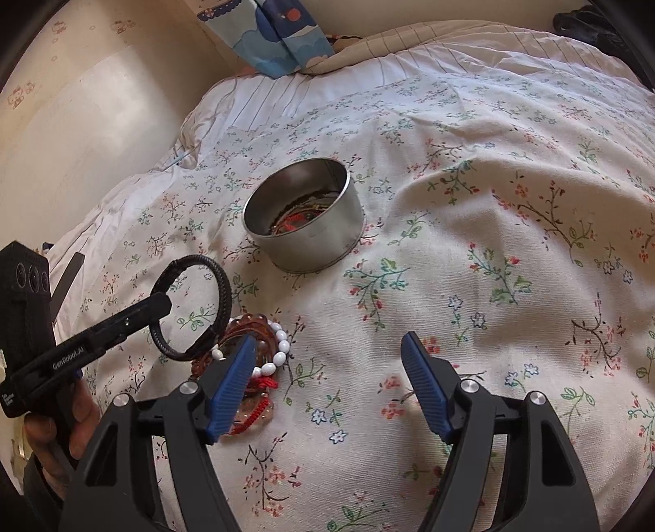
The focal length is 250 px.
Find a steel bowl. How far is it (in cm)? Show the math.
Location: (308, 248)
Edges: (252, 239), (357, 195)
Apparent size = sqrt((357 - 252)**2 + (239 - 195)**2) = 114 px
Real size ~ 8.8 cm
Depth = focal length * real size / apparent size = 250 * 8.8 / 114 = 19.3 cm
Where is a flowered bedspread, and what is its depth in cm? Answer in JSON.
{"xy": [501, 172], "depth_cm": 13.8}
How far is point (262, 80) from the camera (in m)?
0.658
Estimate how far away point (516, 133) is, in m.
0.153
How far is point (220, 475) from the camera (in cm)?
11.3
